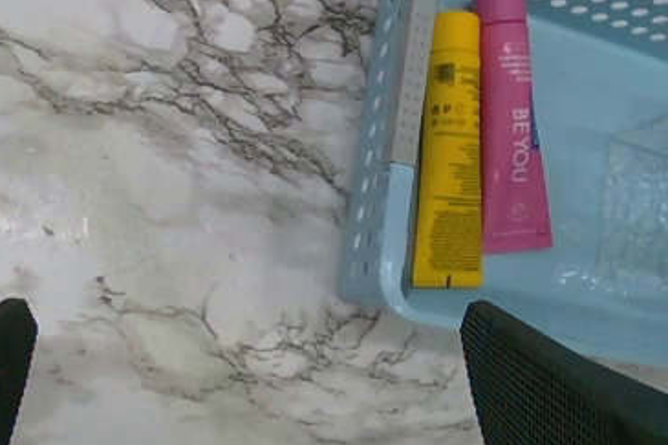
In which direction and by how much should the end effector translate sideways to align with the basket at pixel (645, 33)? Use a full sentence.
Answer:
The left/right gap between the gripper fingers and the basket measures 232 mm right.
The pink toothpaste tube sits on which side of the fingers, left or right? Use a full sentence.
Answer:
Aligning the TCP with the pink toothpaste tube requires a shift to the right.
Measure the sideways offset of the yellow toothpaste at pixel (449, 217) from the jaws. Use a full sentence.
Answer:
Centering the tool tip on the yellow toothpaste calls for a sideways translation of 98 mm right.
